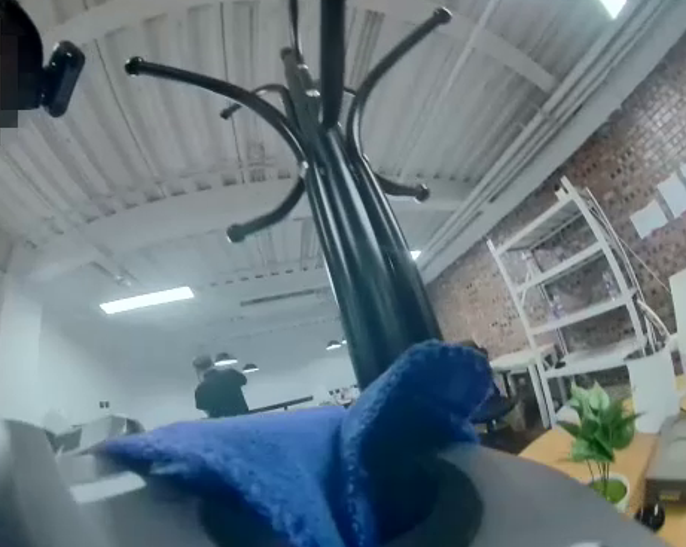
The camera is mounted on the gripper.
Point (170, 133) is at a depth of 1.35 m.
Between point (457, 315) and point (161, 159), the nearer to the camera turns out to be point (161, 159).
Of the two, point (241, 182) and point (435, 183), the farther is point (435, 183).
